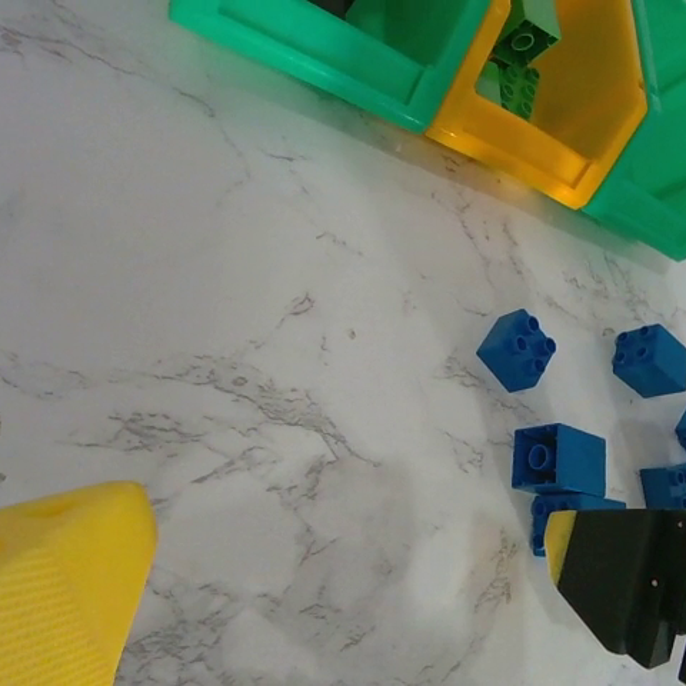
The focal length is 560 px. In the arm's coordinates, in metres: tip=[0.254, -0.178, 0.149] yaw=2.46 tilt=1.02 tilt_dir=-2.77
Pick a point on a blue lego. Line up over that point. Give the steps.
Blue lego: pixel (518, 350)
Going straight down, the gripper lands at: (191, 517)
Gap right in the picture ≈ 0.145 m
Gap up in the picture ≈ 0.085 m
Picture right, in the arm's axes = (cos(yaw), sin(yaw)) = (cos(2.46), sin(2.46)) = (-0.777, 0.630)
Picture up, in the arm's axes = (-sin(yaw), cos(yaw)) = (-0.630, -0.777)
Move = gap right · picture right + gap up · picture up = 0.145 · (-0.777, 0.630) + 0.085 · (-0.630, -0.777) = (-0.166, 0.025) m
Goal = tip + move = (0.254, -0.178) + (-0.166, 0.025) = (0.088, -0.153) m
Distance to move = √((-0.166)² + 0.025²) = 0.168 m
Lined up before moving (within 0.02 m)? 0.168 ≥ 0.02, so no
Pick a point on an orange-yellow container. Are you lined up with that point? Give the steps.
Orange-yellow container: pixel (590, 99)
Going straight down, the gripper lands at: (191, 517)
Gap right in the picture ≈ 0.181 m
Gap up in the picture ≈ 0.245 m
Picture right, in the arm's axes = (cos(yaw), sin(yaw)) = (cos(2.46), sin(2.46)) = (-0.777, 0.630)
Picture up, in the arm's axes = (-sin(yaw), cos(yaw)) = (-0.630, -0.777)
Move = gap right · picture right + gap up · picture up = 0.181 · (-0.777, 0.630) + 0.245 · (-0.630, -0.777) = (-0.295, -0.076) m
Goal = tip + move = (0.254, -0.178) + (-0.295, -0.076) = (-0.041, -0.254) m
Distance to move = √((-0.295)² + (-0.076)²) = 0.305 m
Lined up (within 0.02 m)? 0.305 ≥ 0.02, so no
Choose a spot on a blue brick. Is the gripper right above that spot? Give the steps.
Blue brick: pixel (650, 363)
Going straight down, the gripper lands at: (191, 517)
Gap right in the picture ≈ 0.258 m
Gap up in the picture ≈ 0.098 m
Picture right, in the arm's axes = (cos(yaw), sin(yaw)) = (cos(2.46), sin(2.46)) = (-0.777, 0.630)
Picture up, in the arm's axes = (-sin(yaw), cos(yaw)) = (-0.630, -0.777)
Move = gap right · picture right + gap up · picture up = 0.258 · (-0.777, 0.630) + 0.098 · (-0.630, -0.777) = (-0.262, 0.086) m
Goal = tip + move = (0.254, -0.178) + (-0.262, 0.086) = (-0.008, -0.092) m
Distance to move = √((-0.262)² + 0.086²) = 0.276 m
Lined up (within 0.02 m)? 0.276 ≥ 0.02, so no
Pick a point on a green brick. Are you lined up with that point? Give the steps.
Green brick: pixel (530, 32)
Going straight down, the gripper lands at: (191, 517)
Gap right in the picture ≈ 0.131 m
Gap up in the picture ≈ 0.265 m
Picture right, in the arm's axes = (cos(yaw), sin(yaw)) = (cos(2.46), sin(2.46)) = (-0.777, 0.630)
Picture up, in the arm's axes = (-sin(yaw), cos(yaw)) = (-0.630, -0.777)
Move = gap right · picture right + gap up · picture up = 0.131 · (-0.777, 0.630) + 0.265 · (-0.630, -0.777) = (-0.269, -0.123) m
Goal = tip + move = (0.254, -0.178) + (-0.269, -0.123) = (-0.015, -0.301) m
Distance to move = √((-0.269)² + (-0.123)²) = 0.296 m
Lined up (within 0.02 m)? 0.296 ≥ 0.02, so no
